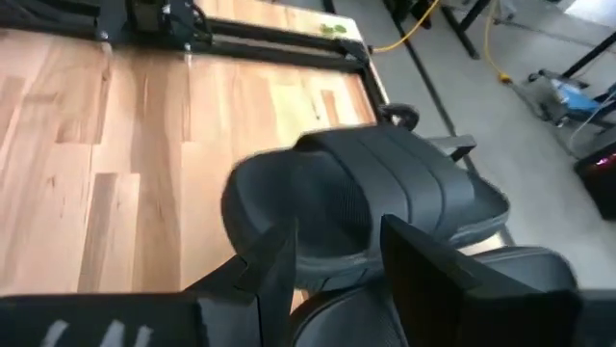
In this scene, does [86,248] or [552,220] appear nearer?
[86,248]

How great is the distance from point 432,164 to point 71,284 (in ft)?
1.080

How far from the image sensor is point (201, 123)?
1.387ft

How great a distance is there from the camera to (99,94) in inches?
15.49

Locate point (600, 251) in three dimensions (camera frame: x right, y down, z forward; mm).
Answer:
(1731, 466, 1870)

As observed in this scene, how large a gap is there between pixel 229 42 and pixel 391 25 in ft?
7.574

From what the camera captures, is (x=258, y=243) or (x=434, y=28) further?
(x=434, y=28)

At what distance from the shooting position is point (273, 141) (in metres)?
0.449

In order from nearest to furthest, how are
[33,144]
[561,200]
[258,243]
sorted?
[258,243]
[33,144]
[561,200]

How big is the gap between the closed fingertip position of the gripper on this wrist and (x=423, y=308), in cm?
4.0

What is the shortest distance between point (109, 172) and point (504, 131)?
2465 millimetres

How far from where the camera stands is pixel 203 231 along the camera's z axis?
348mm

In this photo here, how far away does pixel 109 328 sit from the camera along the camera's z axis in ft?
0.117

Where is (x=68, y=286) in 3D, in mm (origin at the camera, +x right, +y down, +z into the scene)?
(-225, 103, 282)

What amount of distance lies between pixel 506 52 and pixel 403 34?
1.210 m

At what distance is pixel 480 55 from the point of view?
2711 mm

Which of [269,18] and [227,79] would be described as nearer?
[227,79]

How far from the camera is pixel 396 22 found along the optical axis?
2.518m

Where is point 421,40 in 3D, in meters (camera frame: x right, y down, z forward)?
(0.858, -1.081, 2.499)

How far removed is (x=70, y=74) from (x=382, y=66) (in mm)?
1978

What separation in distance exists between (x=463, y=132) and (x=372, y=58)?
2.555ft

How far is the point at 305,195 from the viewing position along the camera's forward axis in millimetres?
178

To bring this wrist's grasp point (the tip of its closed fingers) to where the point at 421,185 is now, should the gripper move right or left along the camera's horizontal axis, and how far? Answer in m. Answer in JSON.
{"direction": "right", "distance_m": 0.053}

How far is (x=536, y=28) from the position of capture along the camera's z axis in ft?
11.562

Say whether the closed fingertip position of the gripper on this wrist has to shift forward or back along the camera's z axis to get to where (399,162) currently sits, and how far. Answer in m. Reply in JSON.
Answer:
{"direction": "forward", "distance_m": 0.086}

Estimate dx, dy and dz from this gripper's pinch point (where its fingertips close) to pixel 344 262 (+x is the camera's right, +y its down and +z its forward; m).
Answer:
(0.005, 0.027, 0.051)

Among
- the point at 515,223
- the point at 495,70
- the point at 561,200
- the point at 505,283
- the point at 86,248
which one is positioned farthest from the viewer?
the point at 495,70
